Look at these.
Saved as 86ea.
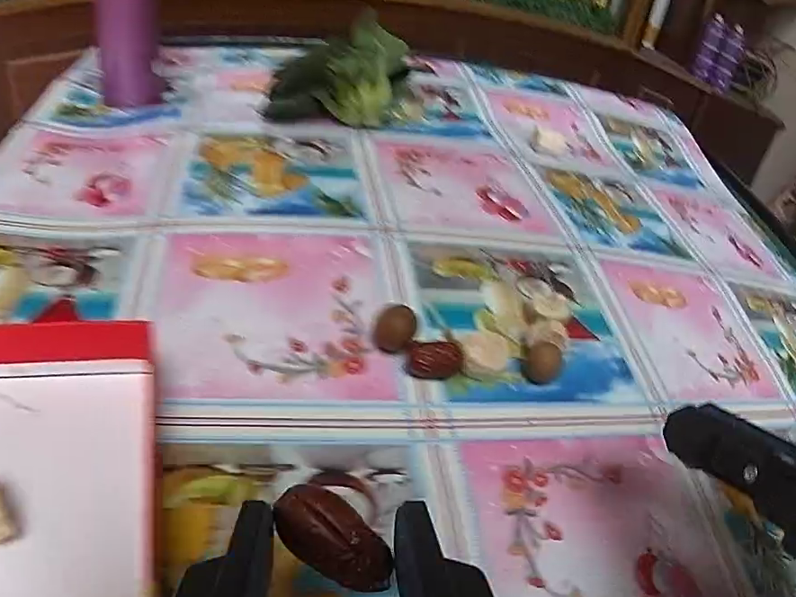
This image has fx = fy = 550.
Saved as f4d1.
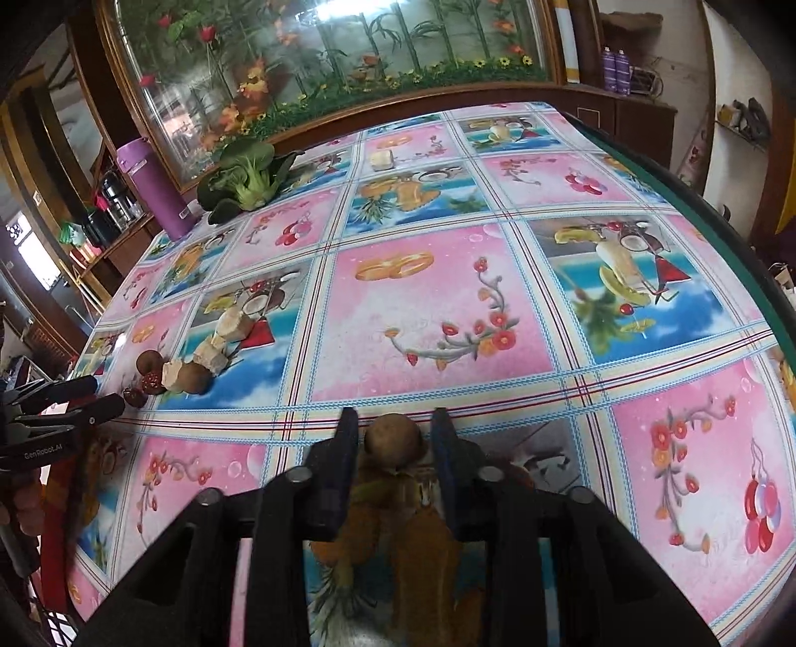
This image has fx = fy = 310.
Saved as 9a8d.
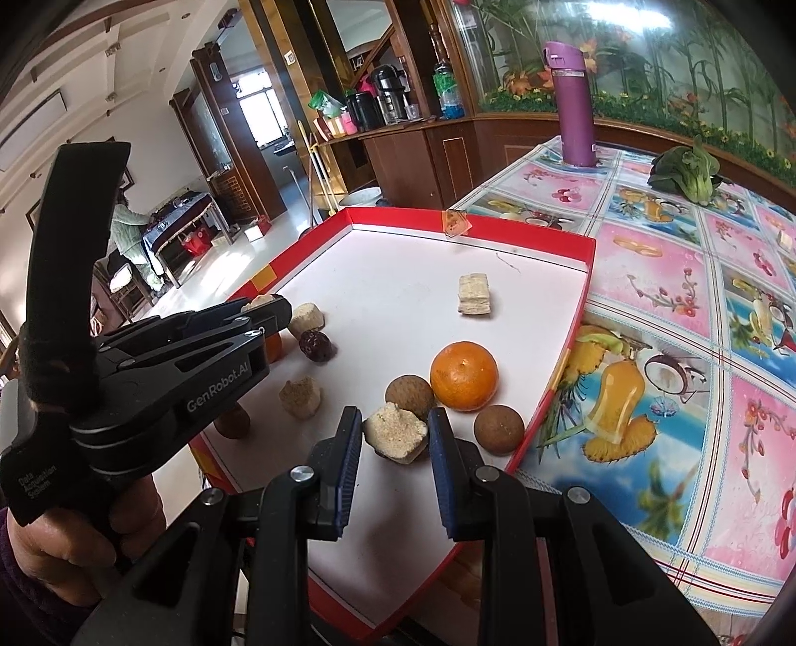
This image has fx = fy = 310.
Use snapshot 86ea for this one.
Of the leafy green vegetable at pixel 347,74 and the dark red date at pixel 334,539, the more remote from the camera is the leafy green vegetable.
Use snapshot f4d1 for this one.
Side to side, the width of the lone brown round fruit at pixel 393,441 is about 2.3cm.
